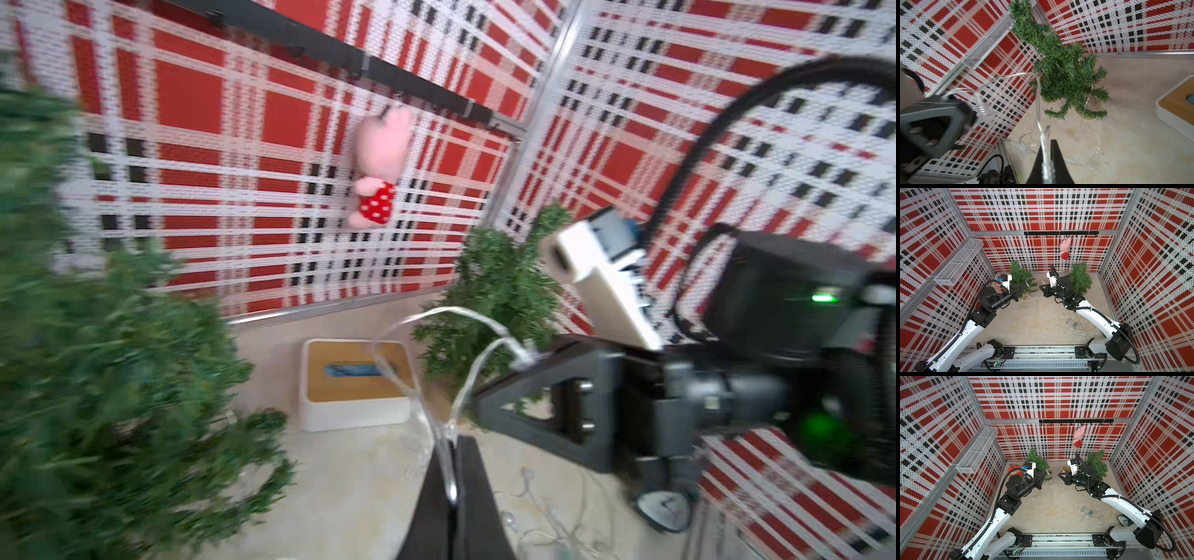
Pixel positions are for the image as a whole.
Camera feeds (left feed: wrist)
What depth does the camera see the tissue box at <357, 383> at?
19.4 inches
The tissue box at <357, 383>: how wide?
5.6 inches
